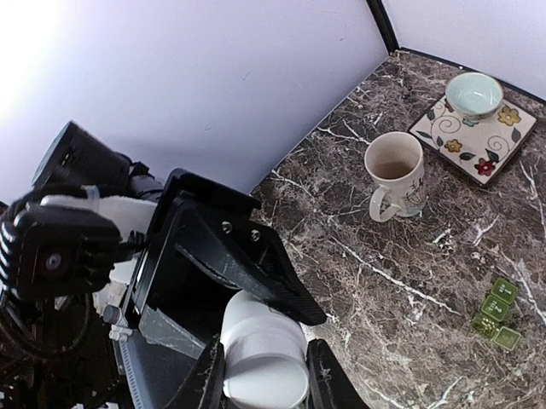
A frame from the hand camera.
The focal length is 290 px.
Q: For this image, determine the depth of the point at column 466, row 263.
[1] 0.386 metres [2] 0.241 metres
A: 1
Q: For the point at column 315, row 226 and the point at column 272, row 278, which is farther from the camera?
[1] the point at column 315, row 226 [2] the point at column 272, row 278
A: 1
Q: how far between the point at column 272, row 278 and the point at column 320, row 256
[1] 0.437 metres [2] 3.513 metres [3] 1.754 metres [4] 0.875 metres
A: 1
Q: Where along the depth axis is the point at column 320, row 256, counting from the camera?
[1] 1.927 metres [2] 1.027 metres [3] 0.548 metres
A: 3
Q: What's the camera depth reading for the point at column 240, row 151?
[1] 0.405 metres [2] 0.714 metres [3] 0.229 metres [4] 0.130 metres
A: 2
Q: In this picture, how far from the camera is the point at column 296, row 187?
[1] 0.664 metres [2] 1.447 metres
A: 1
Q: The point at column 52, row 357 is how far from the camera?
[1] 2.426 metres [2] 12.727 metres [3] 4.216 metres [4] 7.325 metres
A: 1
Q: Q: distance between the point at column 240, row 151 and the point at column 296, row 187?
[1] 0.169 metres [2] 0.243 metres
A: 1
